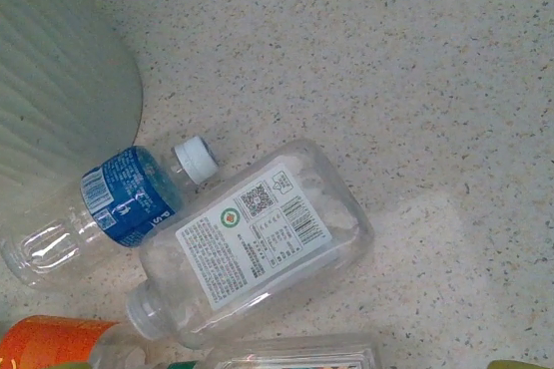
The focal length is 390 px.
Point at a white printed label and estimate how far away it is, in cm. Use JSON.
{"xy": [264, 227], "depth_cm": 24.1}
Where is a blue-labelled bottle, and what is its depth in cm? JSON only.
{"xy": [55, 242], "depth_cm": 26.3}
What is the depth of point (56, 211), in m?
0.269
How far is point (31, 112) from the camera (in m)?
0.240
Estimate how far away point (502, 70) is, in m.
0.284
